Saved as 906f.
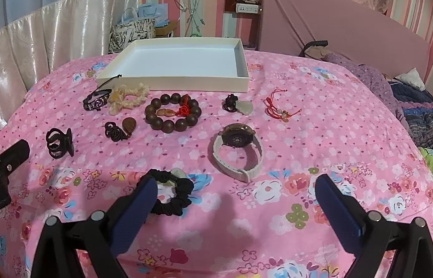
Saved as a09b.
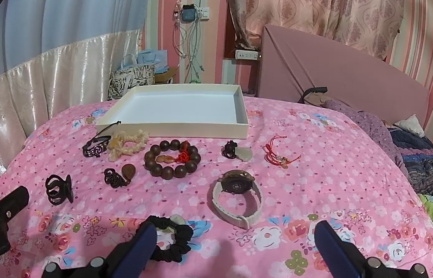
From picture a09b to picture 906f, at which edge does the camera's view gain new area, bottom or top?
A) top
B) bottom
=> B)
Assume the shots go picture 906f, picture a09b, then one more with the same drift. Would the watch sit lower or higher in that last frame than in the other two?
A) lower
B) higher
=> A)
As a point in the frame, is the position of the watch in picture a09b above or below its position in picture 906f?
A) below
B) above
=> A)
